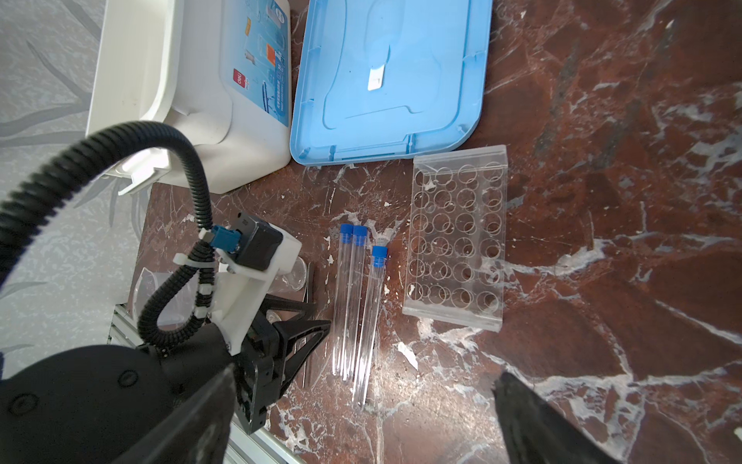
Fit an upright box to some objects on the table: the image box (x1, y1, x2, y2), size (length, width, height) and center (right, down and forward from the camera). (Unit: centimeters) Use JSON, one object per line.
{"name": "clear plastic well plate", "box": [403, 145, 507, 331], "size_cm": [13.3, 8.5, 3.2], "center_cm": [7.0, 0.5, 23.6]}

